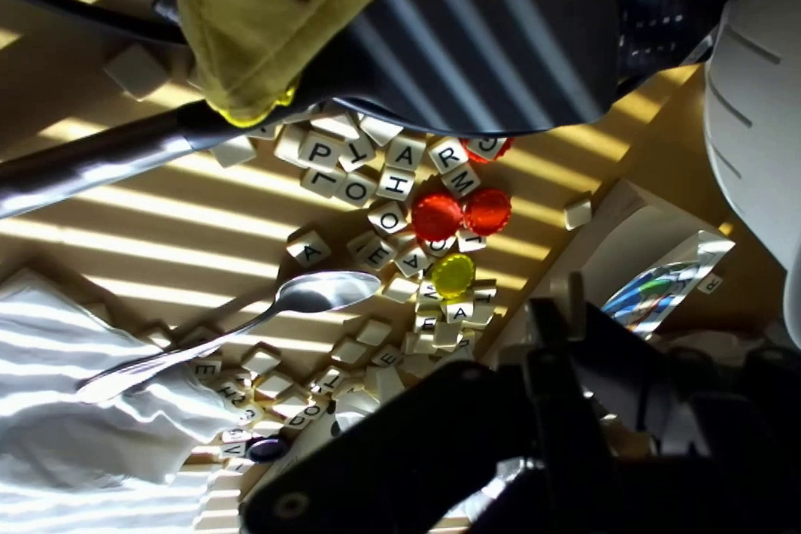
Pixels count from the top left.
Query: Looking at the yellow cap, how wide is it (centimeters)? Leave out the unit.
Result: 3.1
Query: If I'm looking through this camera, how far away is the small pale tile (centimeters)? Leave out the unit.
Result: 15.5
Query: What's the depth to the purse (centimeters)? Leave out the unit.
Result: 15.1
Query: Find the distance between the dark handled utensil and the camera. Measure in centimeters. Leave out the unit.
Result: 24.5
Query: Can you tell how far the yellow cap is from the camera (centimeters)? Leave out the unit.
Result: 36.4
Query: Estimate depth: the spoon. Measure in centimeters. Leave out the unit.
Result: 33.6
